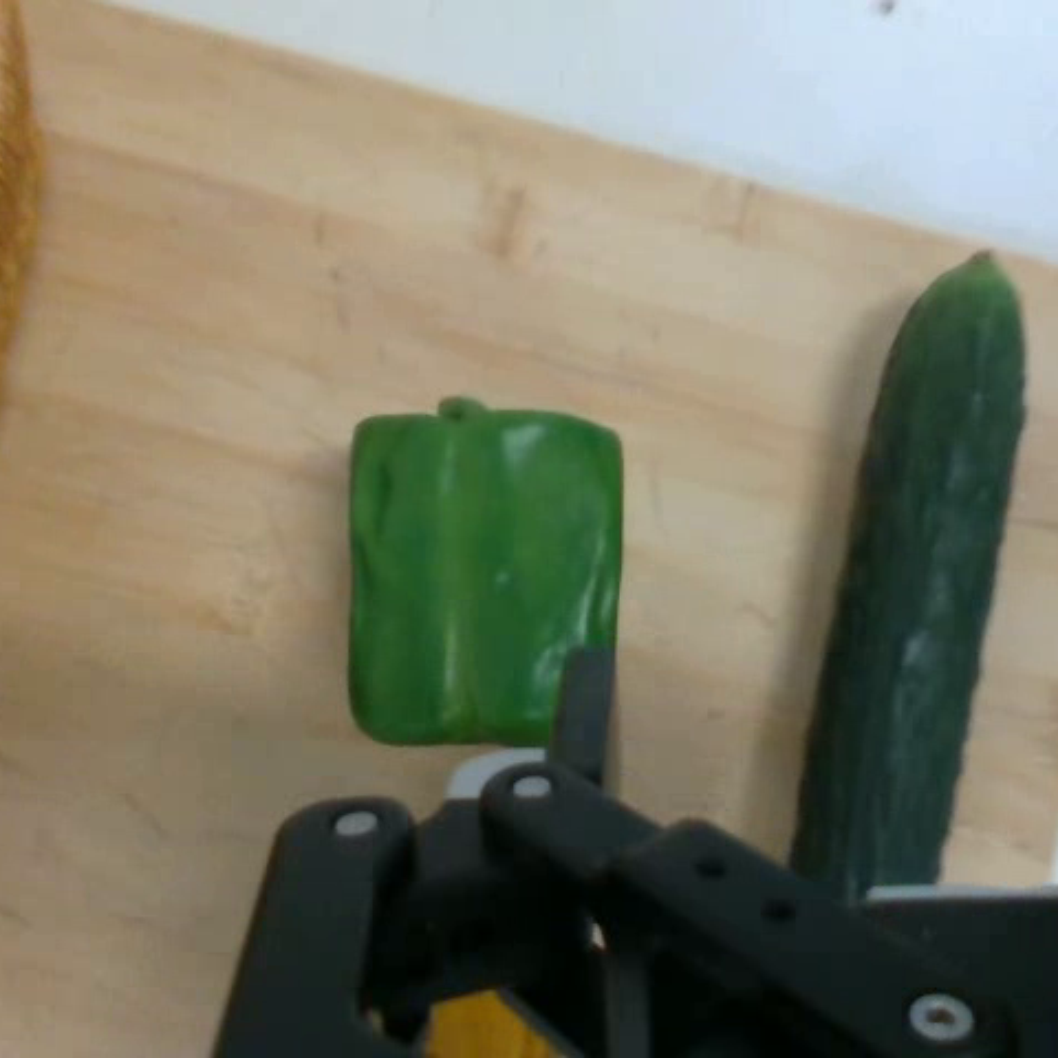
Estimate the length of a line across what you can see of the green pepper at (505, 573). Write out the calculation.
Physical size ≈ 6.0 cm
Edge pixels: (351, 573), (620, 573)
Size in the image = 620 - 351 = 269 px
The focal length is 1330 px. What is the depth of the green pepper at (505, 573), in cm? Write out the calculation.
Depth = focal length * physical size / size in the image = 1330 * 6.0 / 269 = 29.7 cm
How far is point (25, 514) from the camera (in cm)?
35.3
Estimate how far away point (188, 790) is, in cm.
33.7
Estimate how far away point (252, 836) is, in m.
0.335
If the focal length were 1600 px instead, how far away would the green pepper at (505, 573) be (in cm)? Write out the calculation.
Depth = focal length * physical size / size in the image = 1600 * 6.0 / 269 = 35.7 cm
